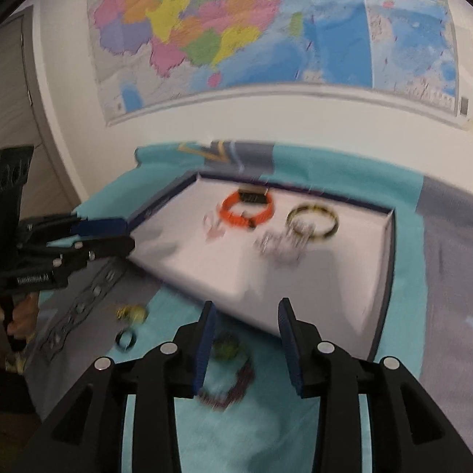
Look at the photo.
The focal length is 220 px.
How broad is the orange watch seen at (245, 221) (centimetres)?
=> 7.1
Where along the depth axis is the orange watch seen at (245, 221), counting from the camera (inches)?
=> 10.1
